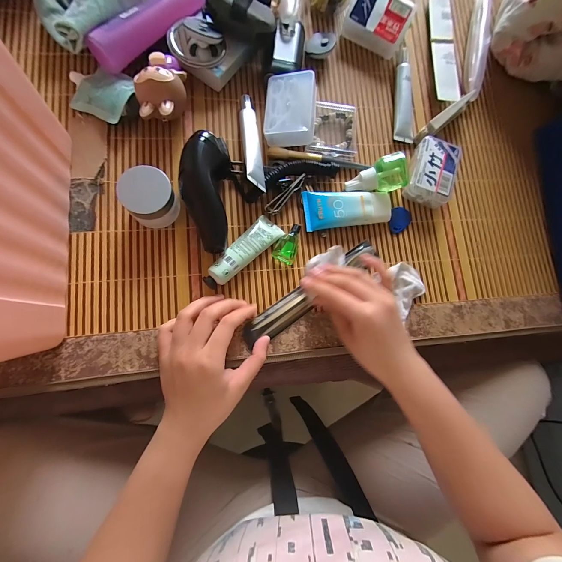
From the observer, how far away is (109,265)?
29.9cm

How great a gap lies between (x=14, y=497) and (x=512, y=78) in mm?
836

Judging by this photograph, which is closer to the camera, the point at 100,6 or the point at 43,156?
the point at 43,156

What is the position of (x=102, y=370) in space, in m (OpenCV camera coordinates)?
(-0.187, 0.094, 0.280)

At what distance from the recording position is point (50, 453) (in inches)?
11.86

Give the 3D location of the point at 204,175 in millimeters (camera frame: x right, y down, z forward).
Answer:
(-82, -113, 286)

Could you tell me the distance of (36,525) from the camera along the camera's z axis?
0.906 ft

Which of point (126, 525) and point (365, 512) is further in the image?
point (365, 512)

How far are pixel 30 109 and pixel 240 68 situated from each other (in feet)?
0.805

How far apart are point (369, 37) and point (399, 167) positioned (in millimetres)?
199

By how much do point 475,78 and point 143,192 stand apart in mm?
483

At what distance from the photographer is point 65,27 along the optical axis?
0.283m

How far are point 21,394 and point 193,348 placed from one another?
0.596 ft

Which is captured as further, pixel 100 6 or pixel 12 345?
pixel 100 6

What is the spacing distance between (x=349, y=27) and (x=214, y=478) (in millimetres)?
699

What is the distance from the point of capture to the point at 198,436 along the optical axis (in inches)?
10.24

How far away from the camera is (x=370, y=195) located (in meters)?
0.346

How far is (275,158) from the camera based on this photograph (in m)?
0.349

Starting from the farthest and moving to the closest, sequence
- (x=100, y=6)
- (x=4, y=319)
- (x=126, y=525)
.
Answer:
(x=100, y=6)
(x=126, y=525)
(x=4, y=319)

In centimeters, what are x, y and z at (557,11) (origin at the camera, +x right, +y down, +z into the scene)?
(34.8, -33.9, 33.6)

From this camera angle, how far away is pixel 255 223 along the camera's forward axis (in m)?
0.334

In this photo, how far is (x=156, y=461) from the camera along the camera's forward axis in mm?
257

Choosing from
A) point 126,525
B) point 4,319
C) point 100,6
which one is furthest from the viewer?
point 100,6
